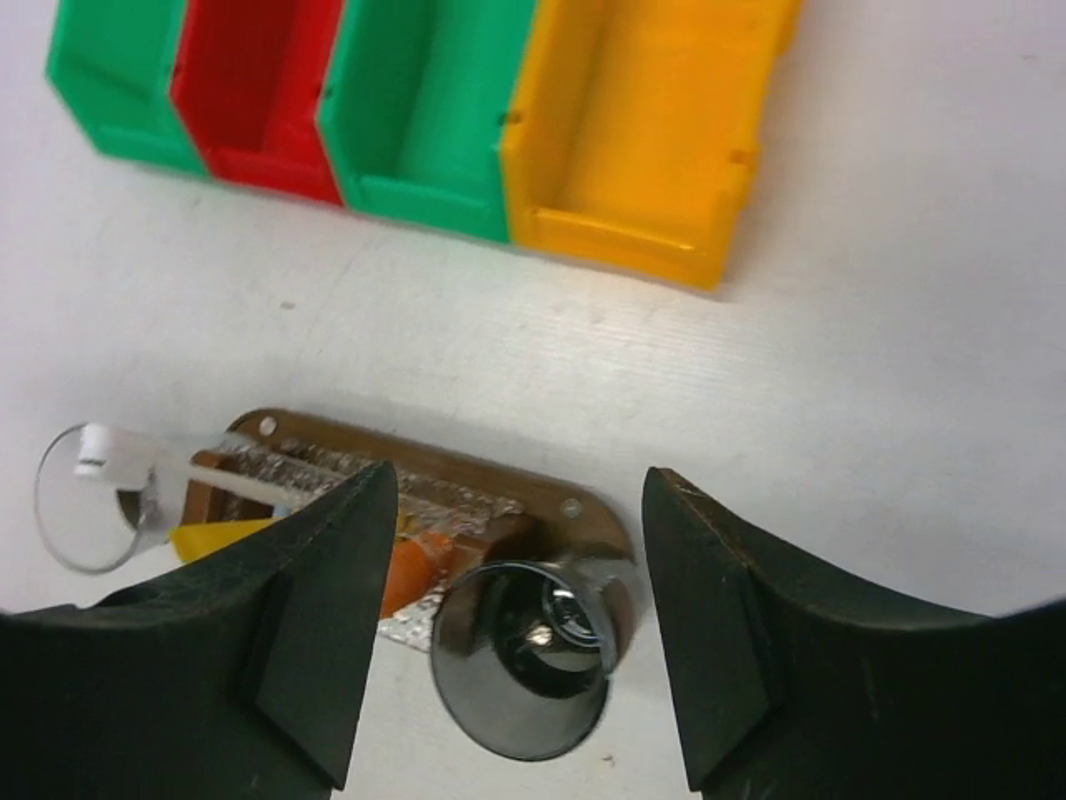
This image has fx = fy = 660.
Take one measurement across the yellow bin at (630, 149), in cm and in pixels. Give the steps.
Physical size ≈ 12.3 cm
Edge pixels: (518, 84), (756, 148)
Size in pixels = √((756 − 518)² + (148 − 84)²) = 246 px
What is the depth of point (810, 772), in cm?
6.8
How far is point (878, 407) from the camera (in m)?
0.35
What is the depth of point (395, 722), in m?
0.45
